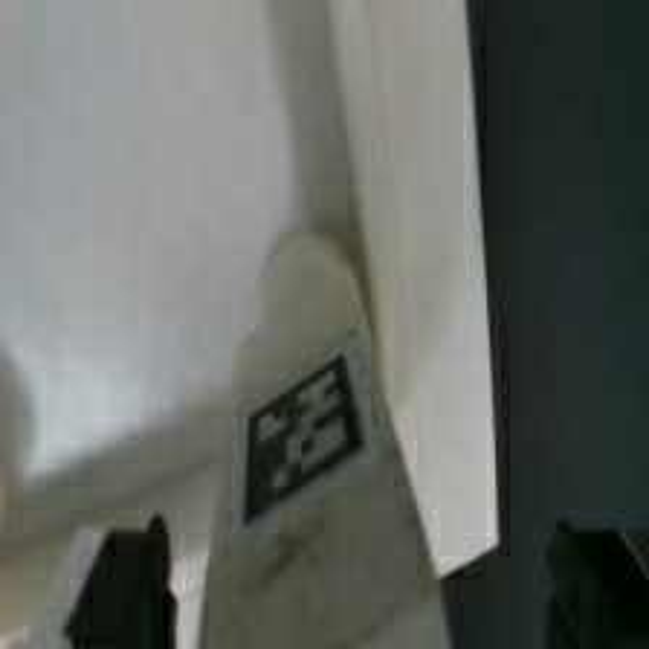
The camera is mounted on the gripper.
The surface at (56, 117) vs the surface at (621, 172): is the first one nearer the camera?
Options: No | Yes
Yes
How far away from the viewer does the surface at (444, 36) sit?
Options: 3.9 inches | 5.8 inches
3.9 inches
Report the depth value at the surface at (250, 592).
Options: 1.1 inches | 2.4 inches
2.4 inches
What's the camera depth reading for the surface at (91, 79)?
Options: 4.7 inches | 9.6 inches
4.7 inches
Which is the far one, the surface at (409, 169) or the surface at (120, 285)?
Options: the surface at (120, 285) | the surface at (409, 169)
the surface at (120, 285)
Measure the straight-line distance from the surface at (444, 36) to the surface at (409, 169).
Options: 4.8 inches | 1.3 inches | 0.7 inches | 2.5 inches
0.7 inches
